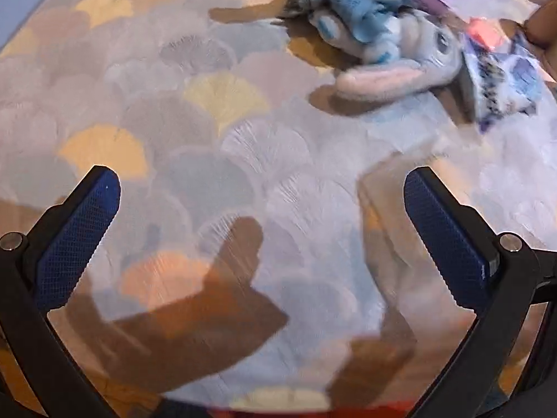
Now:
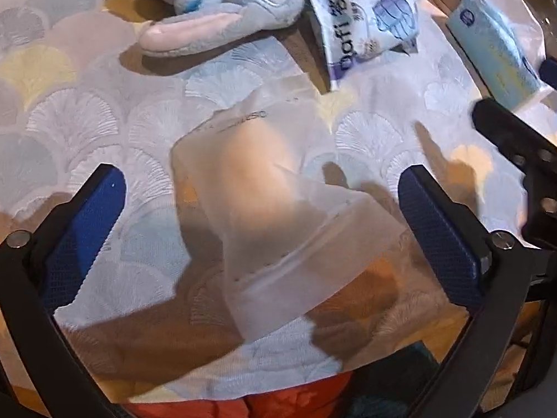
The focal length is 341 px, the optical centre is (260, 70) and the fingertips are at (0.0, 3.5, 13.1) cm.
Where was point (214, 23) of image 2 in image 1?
[403, 76]
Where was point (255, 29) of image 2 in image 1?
[428, 84]
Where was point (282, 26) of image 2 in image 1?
[444, 83]
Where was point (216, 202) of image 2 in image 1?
[403, 232]
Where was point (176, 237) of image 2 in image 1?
[361, 259]
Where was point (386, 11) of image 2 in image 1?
[520, 76]
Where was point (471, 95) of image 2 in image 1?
out of view
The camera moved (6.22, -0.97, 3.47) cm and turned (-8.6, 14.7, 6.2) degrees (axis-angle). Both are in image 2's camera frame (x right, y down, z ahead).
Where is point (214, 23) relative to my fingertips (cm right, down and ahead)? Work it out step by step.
Match in image 1: (403, 76)
Lens distortion: too large to triangulate
Estimated depth ~ 18.9 cm
Right of the camera = (x - centre x) * depth / focal length = (214 - 260) * 18.9 / 341 = -2.5 cm
Down from the camera = (y - centre y) * depth / focal length = (23 - 70) * 18.9 / 341 = -2.6 cm
From the fingertips = (right, down, depth) - fingertips = (-2.5, -2.6, 18.9) - (0.0, 3.5, 13.1) = (-2.5, -6.1, 5.8) cm
Between the fingers? no
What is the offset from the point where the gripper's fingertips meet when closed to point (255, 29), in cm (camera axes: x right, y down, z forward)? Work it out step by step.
Match in image 1: (428, 84)
Lens distortion: too large to triangulate
Estimated depth ~ 20.7 cm
Right of the camera = (x - centre x) * depth / focal length = (255 - 260) * 20.7 / 341 = -0.3 cm
Down from the camera = (y - centre y) * depth / focal length = (29 - 70) * 20.7 / 341 = -2.5 cm
From the fingertips = (right, down, depth) - fingertips = (-0.3, -2.5, 20.7) - (0.0, 3.5, 13.1) = (-0.3, -6.0, 7.6) cm
Between the fingers? no
